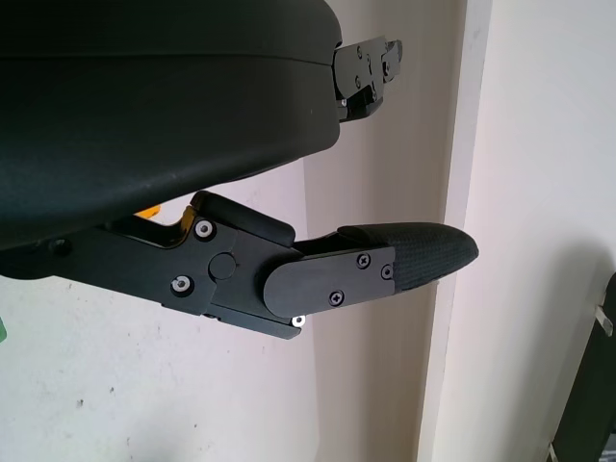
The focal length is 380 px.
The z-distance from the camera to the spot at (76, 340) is 21 cm.
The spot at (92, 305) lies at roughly 22 cm from the camera.
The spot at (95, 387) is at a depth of 22 cm.
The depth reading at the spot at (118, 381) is 24 cm.
